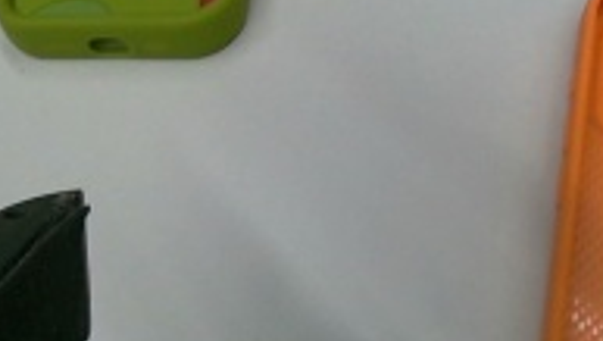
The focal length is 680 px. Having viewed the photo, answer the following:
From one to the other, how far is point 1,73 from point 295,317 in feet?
0.39

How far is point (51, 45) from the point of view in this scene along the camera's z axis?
196 mm

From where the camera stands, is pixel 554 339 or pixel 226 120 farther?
pixel 226 120

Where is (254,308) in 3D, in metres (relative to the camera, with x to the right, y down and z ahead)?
(-0.011, 0.032, 0.157)

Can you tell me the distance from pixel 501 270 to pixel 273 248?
0.05m

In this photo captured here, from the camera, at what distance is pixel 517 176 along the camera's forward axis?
0.17 m

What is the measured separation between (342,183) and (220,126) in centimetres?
3.8

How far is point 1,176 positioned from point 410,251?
112mm

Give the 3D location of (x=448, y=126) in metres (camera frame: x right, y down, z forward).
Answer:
(0.037, -0.011, 0.175)

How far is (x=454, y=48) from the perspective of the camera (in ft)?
0.61

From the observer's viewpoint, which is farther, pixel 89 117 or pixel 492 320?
pixel 89 117

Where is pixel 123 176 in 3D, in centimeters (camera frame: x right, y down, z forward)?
(-4.7, 0.2, 17.9)

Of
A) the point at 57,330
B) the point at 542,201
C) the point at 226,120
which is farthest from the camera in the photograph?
the point at 226,120

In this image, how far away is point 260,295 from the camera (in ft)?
0.52

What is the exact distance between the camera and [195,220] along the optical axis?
169mm

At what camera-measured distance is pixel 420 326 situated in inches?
5.90

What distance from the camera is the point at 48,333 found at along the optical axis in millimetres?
83

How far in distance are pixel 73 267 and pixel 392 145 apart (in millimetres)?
101

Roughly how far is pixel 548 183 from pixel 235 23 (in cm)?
9.5

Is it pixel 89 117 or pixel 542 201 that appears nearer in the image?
pixel 542 201

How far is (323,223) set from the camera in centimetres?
16.5

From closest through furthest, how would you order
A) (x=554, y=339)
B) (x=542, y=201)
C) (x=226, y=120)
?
(x=554, y=339)
(x=542, y=201)
(x=226, y=120)

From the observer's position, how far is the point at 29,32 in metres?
0.19
